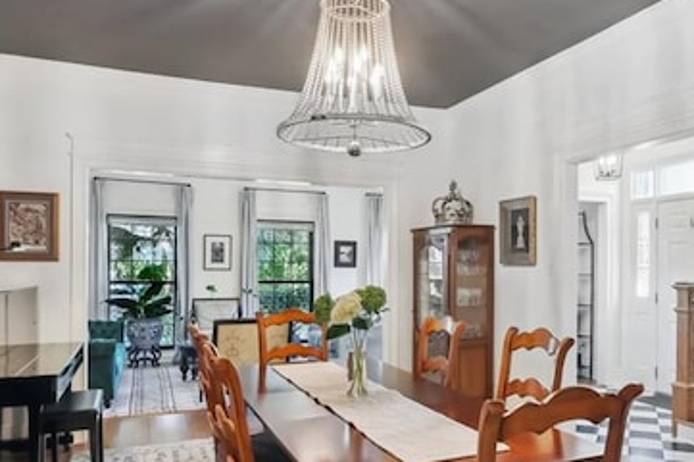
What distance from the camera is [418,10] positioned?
3.45m

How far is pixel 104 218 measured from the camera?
8941mm

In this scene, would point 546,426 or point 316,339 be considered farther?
point 316,339

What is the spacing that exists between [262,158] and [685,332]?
3.69 metres

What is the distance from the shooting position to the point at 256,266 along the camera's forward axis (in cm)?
946

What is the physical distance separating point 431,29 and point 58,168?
2847 mm

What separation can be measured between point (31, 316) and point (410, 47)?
10.6 ft

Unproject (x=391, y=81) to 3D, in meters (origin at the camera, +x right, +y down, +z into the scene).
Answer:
(0.20, -0.63, 2.66)

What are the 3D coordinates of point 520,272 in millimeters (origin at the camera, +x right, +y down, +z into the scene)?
(1334, 319, 4534)

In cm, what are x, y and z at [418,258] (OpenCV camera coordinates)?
(66, 26, 551)

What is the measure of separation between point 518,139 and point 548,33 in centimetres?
99

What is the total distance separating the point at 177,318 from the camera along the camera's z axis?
9016mm

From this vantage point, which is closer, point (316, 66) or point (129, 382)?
point (316, 66)

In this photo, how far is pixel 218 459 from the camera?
7.44 feet

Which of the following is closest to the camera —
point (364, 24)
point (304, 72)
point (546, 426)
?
point (546, 426)

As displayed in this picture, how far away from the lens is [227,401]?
1954 mm

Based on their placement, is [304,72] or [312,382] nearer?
[312,382]

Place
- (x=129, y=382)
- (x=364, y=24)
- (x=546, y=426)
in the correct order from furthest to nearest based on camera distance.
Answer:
(x=129, y=382) → (x=364, y=24) → (x=546, y=426)

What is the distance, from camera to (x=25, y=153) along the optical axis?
15.2 feet

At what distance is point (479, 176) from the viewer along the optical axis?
507cm

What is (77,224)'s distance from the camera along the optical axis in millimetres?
4692

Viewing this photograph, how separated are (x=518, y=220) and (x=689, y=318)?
1617 millimetres

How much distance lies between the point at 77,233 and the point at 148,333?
12.3 feet
